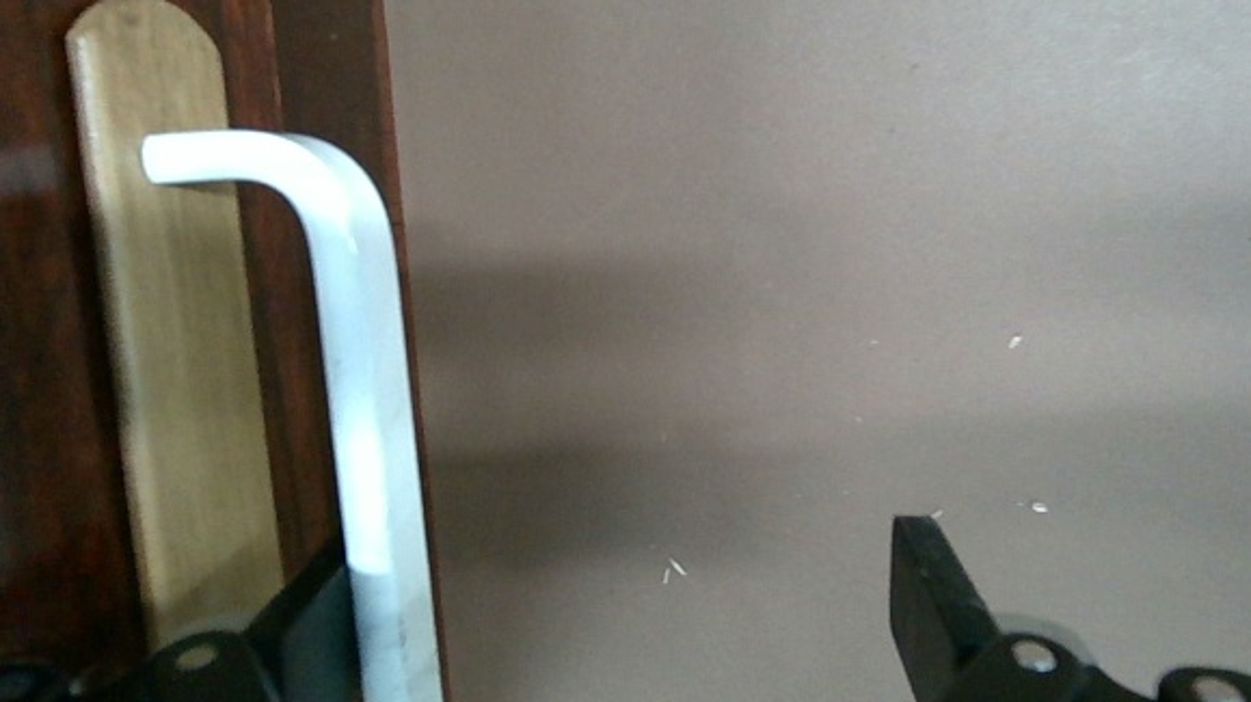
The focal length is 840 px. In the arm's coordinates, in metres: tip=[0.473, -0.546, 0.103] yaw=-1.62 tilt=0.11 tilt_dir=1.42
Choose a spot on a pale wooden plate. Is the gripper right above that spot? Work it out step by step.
Pale wooden plate: pixel (173, 389)
Where the gripper would land: (705, 404)
Error right in the picture ≈ -0.065 m
Error up in the picture ≈ 0.045 m
Picture right, in the arm's axes = (cos(yaw), sin(yaw)) = (cos(-1.62), sin(-1.62)) = (-0.049, -0.999)
Picture up, in the arm's axes = (-sin(yaw), cos(yaw)) = (0.999, -0.049)
Move = error right × picture right + error up × picture up = -0.065 × (-0.049, -0.999) + 0.045 × (0.999, -0.049) = (0.048, 0.063) m
Goal = tip + move = (0.473, -0.546) + (0.048, 0.063) = (0.521, -0.483) m
Distance to move = √(0.048² + 0.063²) = 0.079 m
Lined up (within 0.02 m)? 0.079 ≥ 0.02, so no
